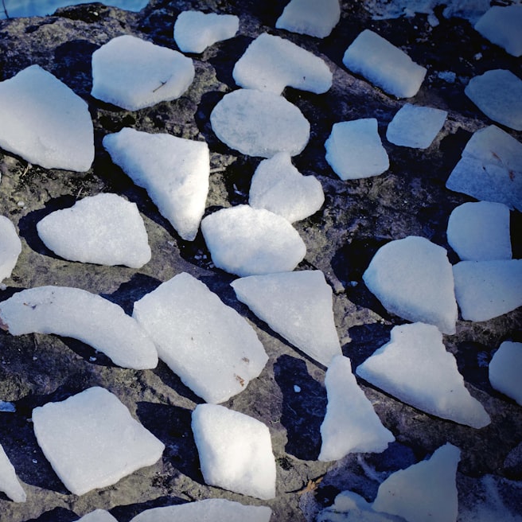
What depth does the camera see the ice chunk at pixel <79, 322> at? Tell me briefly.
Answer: The camera is separated from the ice chunk at pixel <79, 322> by 87 cm.
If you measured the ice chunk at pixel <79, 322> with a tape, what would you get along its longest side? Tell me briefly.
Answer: The longest measurement of the ice chunk at pixel <79, 322> is around 15 cm.
